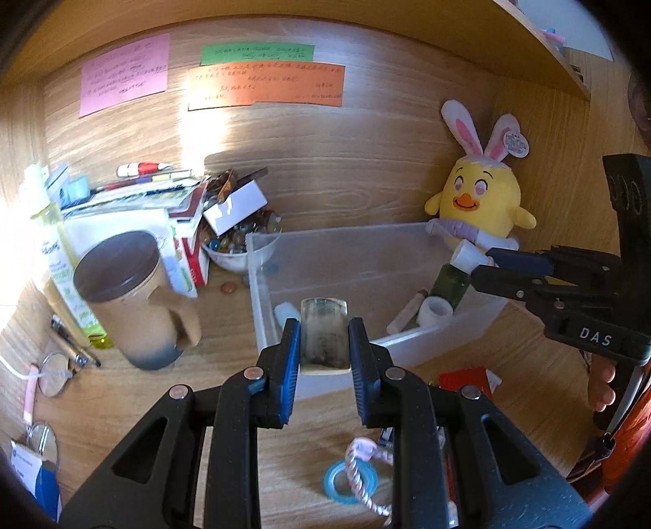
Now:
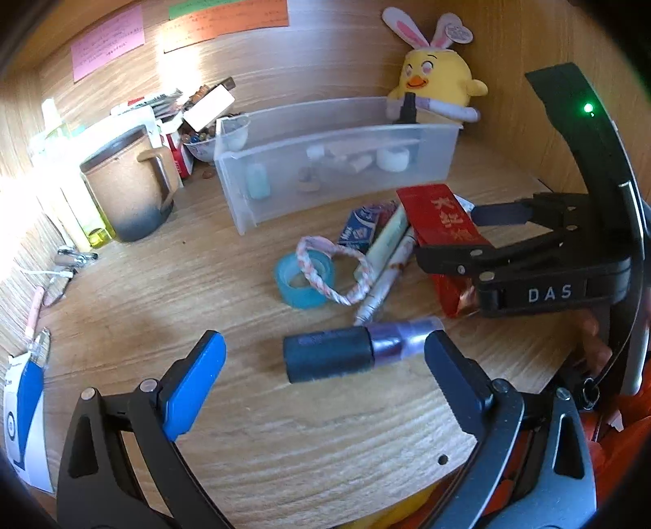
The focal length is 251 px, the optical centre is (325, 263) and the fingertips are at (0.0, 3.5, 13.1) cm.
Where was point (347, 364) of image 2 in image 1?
out of view
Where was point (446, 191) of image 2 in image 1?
[483, 377]
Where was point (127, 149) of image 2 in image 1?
[139, 286]
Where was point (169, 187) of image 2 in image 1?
[187, 332]
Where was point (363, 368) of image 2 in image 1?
out of view
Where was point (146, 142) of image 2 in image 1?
[160, 270]
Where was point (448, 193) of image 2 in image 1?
[484, 379]
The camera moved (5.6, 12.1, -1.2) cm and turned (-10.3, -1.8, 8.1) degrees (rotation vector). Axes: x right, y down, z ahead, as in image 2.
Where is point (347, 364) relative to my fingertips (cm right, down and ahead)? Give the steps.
Match in image 1: out of view, so can't triangulate
Depth by eye ≈ 11.6 cm
Right of the camera ≈ 1.1 cm
Down from the camera ≈ 4.9 cm
From the fingertips = (right, down, depth) - fingertips = (1.1, 4.9, 11.6) - (0.0, 3.5, 13.1) = (1.1, 1.4, -1.5) cm
If I closed now, would that point be between the fingertips? maybe
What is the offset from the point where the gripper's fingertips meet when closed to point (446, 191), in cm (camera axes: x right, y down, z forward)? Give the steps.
Match in image 1: (483, 377)
Lens distortion: too large to triangulate
Depth by eye ≈ 20.7 cm
Right of the camera ≈ 11.3 cm
Down from the camera ≈ -6.7 cm
From the fingertips = (right, down, depth) - fingertips = (11.3, -6.7, 20.7) - (0.0, 3.5, 13.1) = (11.3, -10.2, 7.6) cm
If I closed now, would that point be between the fingertips? no
